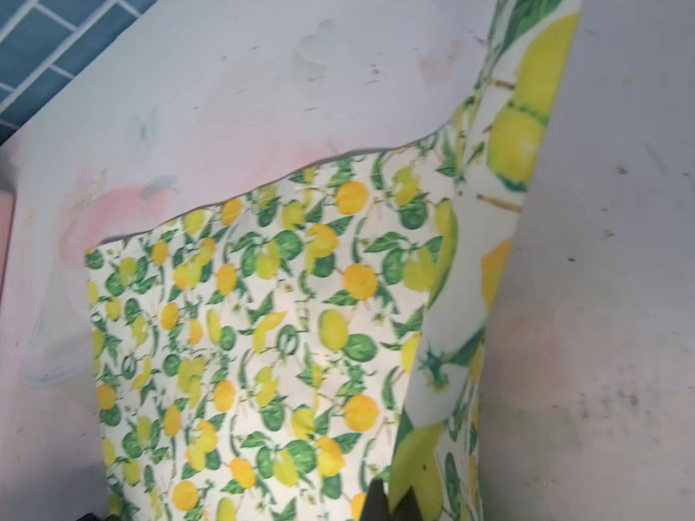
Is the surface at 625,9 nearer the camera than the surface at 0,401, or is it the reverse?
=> the surface at 625,9
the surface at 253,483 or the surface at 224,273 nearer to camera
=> the surface at 253,483
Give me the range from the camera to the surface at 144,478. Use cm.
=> approx. 31.0 cm
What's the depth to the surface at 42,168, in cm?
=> approx. 46.0 cm
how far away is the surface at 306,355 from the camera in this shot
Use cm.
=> approx. 24.5 cm
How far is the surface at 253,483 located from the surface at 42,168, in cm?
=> approx. 42.0 cm
